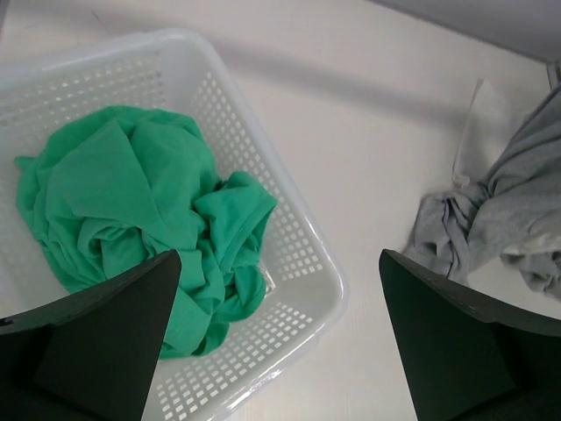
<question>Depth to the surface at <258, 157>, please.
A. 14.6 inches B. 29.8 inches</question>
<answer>A</answer>
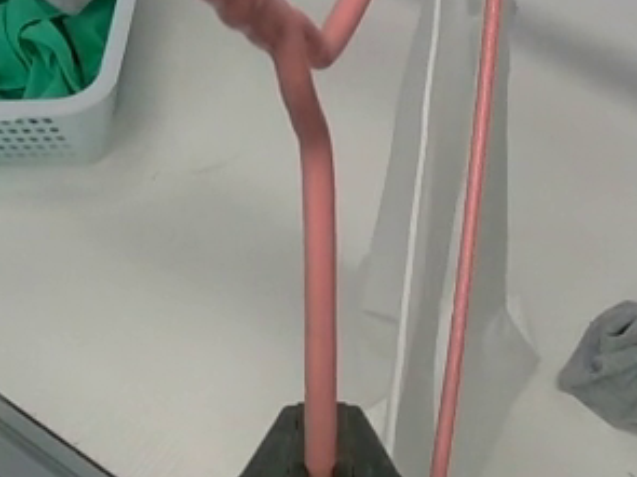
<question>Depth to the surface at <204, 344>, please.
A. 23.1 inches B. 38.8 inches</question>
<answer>A</answer>
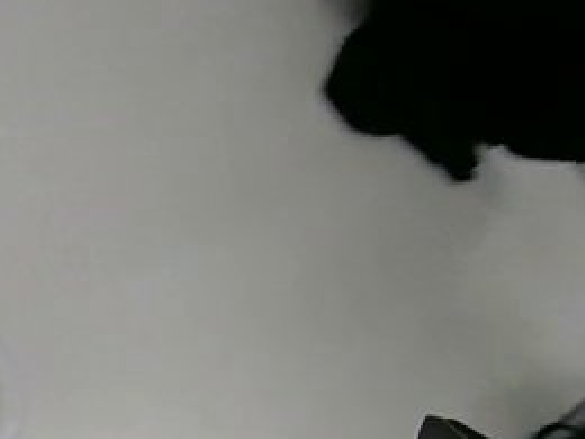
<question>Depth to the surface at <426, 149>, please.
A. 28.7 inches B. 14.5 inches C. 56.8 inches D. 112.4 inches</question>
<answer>A</answer>
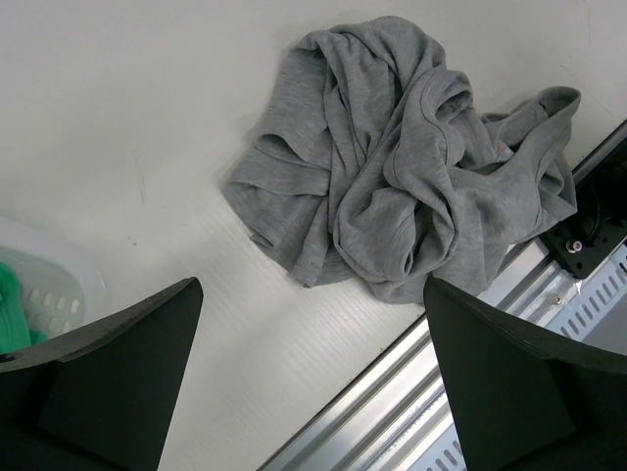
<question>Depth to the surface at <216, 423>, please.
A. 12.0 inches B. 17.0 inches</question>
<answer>A</answer>
